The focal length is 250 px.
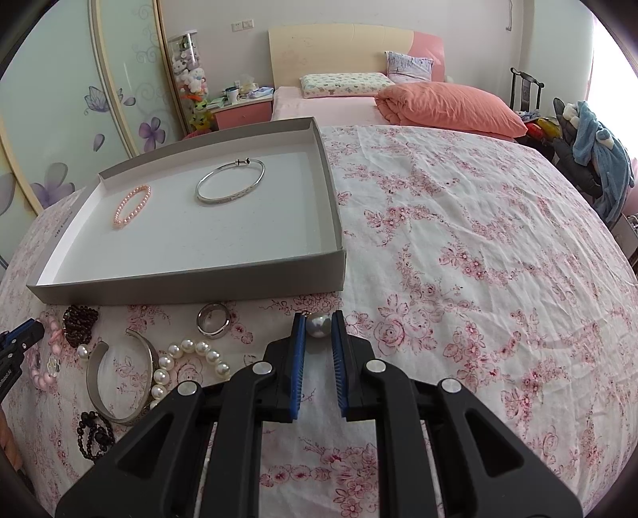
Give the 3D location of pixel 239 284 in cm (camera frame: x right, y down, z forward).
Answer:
(-4.2, 1.4, 12.5)

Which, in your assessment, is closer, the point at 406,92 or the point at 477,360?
the point at 477,360

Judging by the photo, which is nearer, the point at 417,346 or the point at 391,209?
the point at 417,346

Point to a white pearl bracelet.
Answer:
(188, 367)

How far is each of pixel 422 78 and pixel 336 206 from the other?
216.0cm

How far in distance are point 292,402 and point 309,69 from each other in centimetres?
215.0

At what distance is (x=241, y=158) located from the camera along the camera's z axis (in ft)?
0.831

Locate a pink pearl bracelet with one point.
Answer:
(132, 205)

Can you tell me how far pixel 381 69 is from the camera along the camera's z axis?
61.30 inches

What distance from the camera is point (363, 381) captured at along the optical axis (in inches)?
2.77

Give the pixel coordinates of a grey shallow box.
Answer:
[191, 285]

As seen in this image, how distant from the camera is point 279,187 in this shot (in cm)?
21.2

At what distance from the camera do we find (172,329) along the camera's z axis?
130 millimetres

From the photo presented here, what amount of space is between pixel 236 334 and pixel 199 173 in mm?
201

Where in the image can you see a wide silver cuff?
(120,379)

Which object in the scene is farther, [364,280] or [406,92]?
[406,92]

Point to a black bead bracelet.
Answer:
(94, 434)

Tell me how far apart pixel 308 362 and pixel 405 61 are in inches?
86.45

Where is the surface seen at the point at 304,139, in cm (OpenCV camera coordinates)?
(-1.7, -13.6, 25.6)

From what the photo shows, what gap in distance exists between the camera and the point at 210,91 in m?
1.600

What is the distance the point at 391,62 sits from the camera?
1.447 m

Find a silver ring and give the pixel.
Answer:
[213, 319]

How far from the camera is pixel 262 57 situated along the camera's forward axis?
4.806 feet
